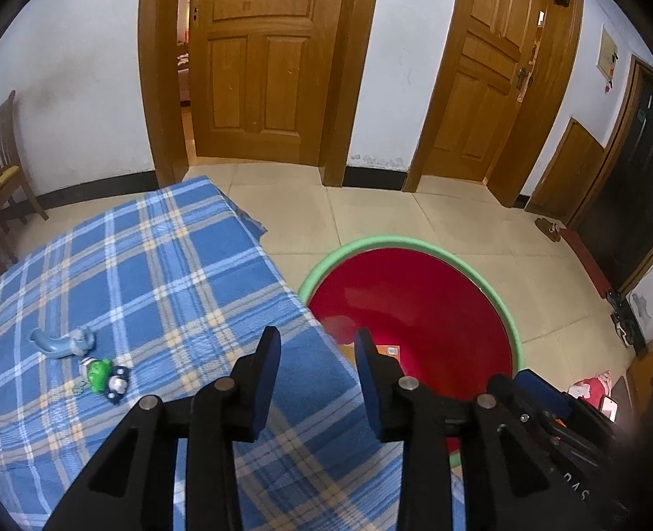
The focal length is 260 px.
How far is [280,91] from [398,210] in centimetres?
87.9

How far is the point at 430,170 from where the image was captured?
159.6 cm

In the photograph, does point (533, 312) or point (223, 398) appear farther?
point (533, 312)

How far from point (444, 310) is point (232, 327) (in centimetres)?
27.5

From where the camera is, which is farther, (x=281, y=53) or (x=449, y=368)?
(x=281, y=53)

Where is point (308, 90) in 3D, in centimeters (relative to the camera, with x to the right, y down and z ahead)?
(-8.9, -88.9, 112.5)

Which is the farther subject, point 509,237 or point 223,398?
point 509,237

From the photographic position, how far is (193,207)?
27.1 cm

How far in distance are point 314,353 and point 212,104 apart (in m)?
1.528

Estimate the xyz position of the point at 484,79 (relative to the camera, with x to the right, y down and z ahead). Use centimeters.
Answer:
(98.3, -114.3, 109.7)

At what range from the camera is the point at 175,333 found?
172mm

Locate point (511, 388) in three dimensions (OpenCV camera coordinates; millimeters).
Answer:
(112, 74, 117)

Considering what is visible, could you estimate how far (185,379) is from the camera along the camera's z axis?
150 millimetres

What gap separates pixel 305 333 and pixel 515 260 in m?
1.465

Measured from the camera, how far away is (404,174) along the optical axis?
133.1 cm

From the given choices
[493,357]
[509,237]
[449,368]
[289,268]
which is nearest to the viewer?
[493,357]

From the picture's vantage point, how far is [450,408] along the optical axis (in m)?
0.071

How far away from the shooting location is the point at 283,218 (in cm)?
113.7

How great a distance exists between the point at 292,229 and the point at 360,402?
979 millimetres

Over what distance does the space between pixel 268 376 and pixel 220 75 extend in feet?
5.010

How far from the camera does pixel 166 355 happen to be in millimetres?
158

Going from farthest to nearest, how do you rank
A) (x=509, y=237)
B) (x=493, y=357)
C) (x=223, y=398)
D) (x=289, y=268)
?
(x=509, y=237), (x=289, y=268), (x=493, y=357), (x=223, y=398)

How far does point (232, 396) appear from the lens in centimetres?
7.3
